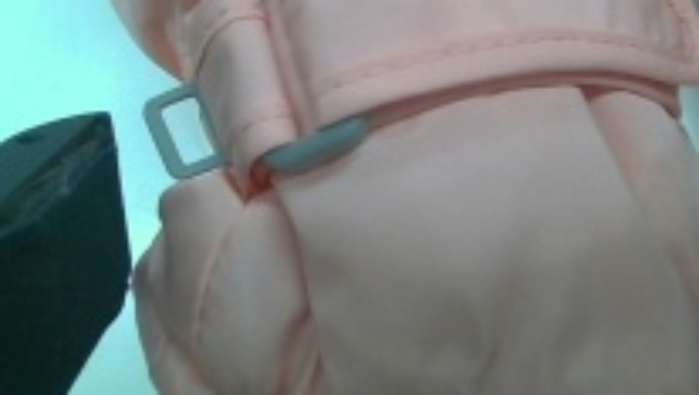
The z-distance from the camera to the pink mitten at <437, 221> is 76 millimeters.
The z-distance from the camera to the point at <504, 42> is 79 millimeters.
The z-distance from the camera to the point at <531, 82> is 81 millimeters.
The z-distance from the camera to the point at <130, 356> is 177 millimeters.
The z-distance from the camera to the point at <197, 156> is 179 millimeters.
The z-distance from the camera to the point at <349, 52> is 79 millimeters.
